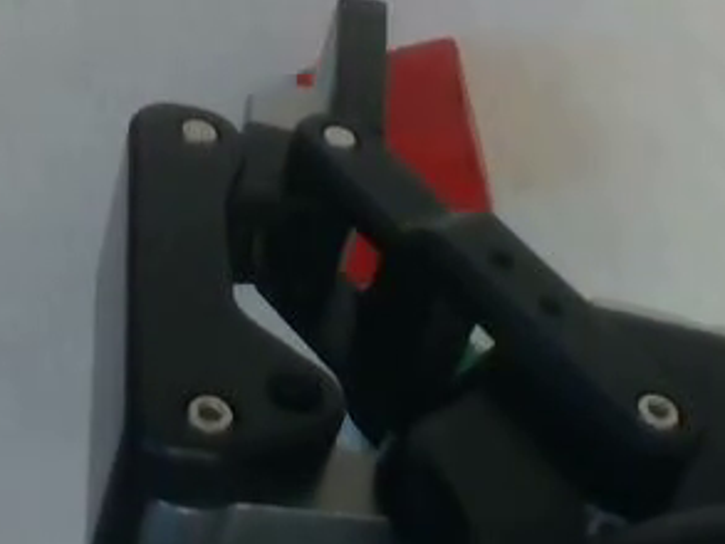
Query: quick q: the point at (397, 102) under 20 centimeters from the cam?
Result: No.
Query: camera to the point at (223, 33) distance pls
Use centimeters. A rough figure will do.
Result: About 44 centimeters.
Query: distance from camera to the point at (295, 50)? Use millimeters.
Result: About 444 millimeters.
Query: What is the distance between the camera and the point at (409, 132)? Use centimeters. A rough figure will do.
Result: About 41 centimeters.
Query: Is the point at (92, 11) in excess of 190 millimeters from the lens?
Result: Yes.
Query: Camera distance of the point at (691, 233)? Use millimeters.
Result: About 491 millimeters.
